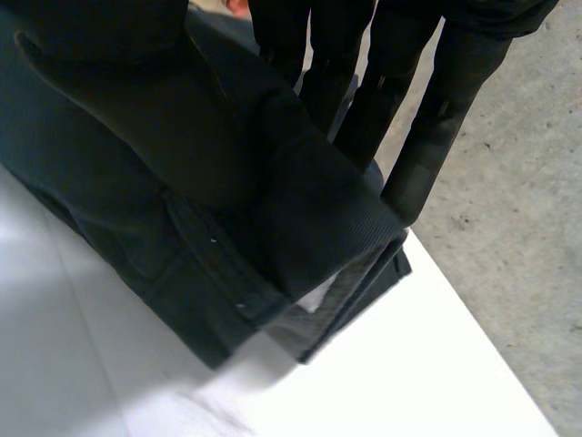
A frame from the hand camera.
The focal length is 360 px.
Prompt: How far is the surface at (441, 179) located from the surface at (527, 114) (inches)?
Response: ~5.8 in

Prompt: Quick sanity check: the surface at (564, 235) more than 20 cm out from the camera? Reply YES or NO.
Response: YES

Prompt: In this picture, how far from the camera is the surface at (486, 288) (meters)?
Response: ~0.554 m

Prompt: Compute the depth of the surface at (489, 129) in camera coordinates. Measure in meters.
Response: ~0.541 m

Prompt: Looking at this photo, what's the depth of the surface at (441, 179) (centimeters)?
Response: ~58.5 cm

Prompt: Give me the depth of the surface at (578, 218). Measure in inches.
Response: ~19.0 in

